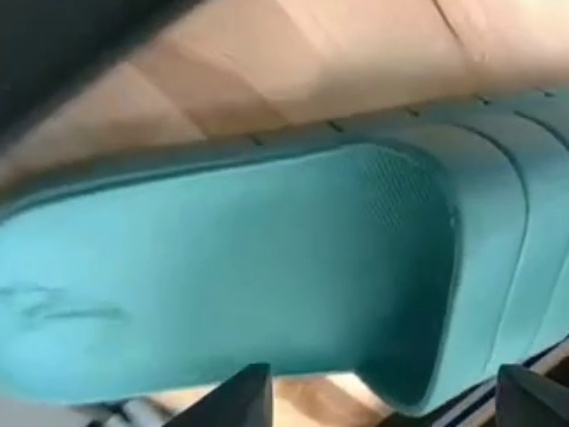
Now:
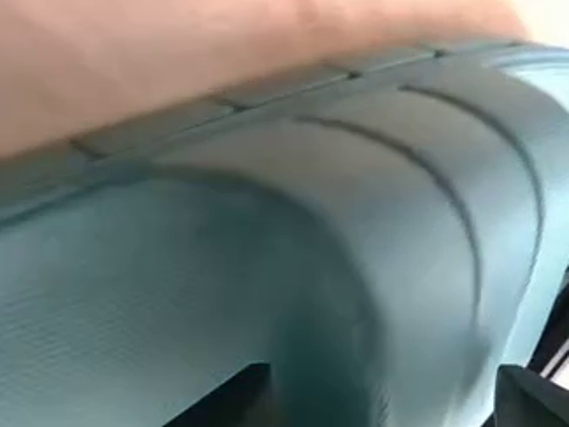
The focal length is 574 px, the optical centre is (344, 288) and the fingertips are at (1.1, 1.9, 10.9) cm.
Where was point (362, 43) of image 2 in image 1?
[503, 85]
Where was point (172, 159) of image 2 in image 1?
[378, 135]
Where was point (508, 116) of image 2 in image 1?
out of view
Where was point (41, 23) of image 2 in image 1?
[328, 60]
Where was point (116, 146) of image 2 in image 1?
[350, 127]
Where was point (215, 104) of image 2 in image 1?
[405, 111]
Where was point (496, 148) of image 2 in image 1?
[566, 156]
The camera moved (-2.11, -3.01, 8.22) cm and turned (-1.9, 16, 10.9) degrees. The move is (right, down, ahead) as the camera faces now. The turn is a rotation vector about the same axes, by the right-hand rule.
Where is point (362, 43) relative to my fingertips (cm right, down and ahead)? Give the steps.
Same point in image 1: (503, 85)
Lens distortion: small
Corrected for the turn = (503, 85) rotated by (1.9, -16, -10.9) degrees = (299, 58)
Disparity in x = 299 − 362 = -63 px
Pixels from centre = 299 − 344 = -45 px
Depth = (focal length × move right − pixels from centre × move ahead) ÷ disparity = (574 × (-2.11) − (-45) × 8.22) ÷ (-63) = (-1211.14 − (-369.9)) ÷ (-63) = -841.24 ÷ (-63) = 13.4 cm
Right of the camera = (x − centre x) × depth ÷ focal length = (362 − 344) × 13.4 ÷ 574 = 0.4 cm
Down from the camera = (y − centre y) × depth ÷ focal length = (43 − 288) × 13.4 ÷ 574 = -5.7 cm
Offset = (right, down, depth) − fingertips = (0.4, -5.7, 13.4) − (1.1, 1.9, 10.9) = (-0.7, -7.6, 2.5) cm
Between the fingers? no
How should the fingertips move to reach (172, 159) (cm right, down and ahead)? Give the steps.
Same point in image 1: (378, 135)
Lens distortion: small
Corrected for the turn = (378, 135) rotated by (1.9, -16, -10.9) degrees = (183, 121)
Disparity in y = 121 − 159 = -38 px
Pixels from centre = 121 − 288 = -167 px
Depth = (focal length × move down − pixels from centre × move ahead) ÷ disparity = (574 × (-3.01) − (-167) × 8.22) ÷ (-38) = (-1727.74 − (-1372.74)) ÷ (-38) = -355 ÷ (-38) = 9.3 cm
Right of the camera = (x − centre x) × depth ÷ focal length = (172 − 344) × 9.3 ÷ 574 = -2.8 cm
Down from the camera = (y − centre y) × depth ÷ focal length = (159 − 288) × 9.3 ÷ 574 = -2.1 cm
Offset = (right, down, depth) − fingertips = (-2.8, -2.1, 9.3) − (1.1, 1.9, 10.9) = (-3.9, -4.0, -1.6) cm
Between the fingers? no
